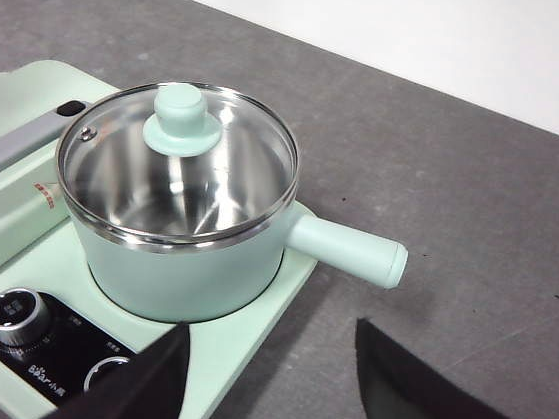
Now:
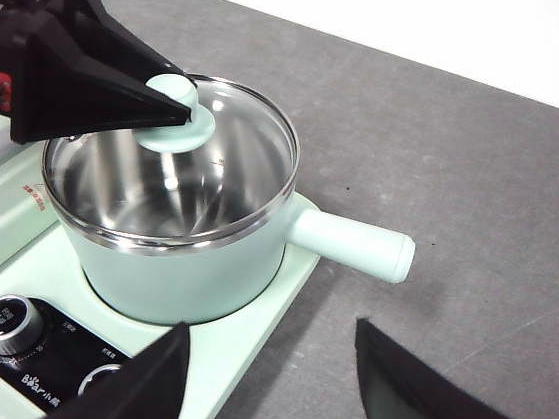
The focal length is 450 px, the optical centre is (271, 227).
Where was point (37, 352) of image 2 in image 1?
[43, 344]
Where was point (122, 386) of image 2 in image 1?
on the gripper
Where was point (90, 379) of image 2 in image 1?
[96, 370]
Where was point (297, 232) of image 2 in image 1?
[296, 237]
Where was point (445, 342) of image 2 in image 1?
[434, 348]
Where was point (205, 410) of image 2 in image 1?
[204, 403]
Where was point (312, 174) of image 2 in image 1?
[310, 184]
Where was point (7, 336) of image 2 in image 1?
[16, 327]
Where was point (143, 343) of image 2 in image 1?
[146, 339]
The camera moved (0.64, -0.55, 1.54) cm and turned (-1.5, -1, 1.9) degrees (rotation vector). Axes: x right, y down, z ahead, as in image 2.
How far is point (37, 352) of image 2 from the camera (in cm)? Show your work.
Same point in image 1: (43, 344)
Lens distortion: small
Without the rotation = (43, 344) rotated by (1.5, 1, -1.9) degrees = (58, 338)
Shift in x = 58 - 37 = 21 px
Pixels from centre = 58 - 271 = -213 px
Depth = (focal length * move right - pixels from centre * move ahead) / shift = (450 * 0.64 - (-213) * 1.54) / 21 = (288 - (-328.02)) / 21 = 616.02 / 21 = 29.3 cm
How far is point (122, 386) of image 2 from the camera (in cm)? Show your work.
Same point in image 1: it moves with the camera, so can't triangulate
Estimated depth ~ 8.7 cm
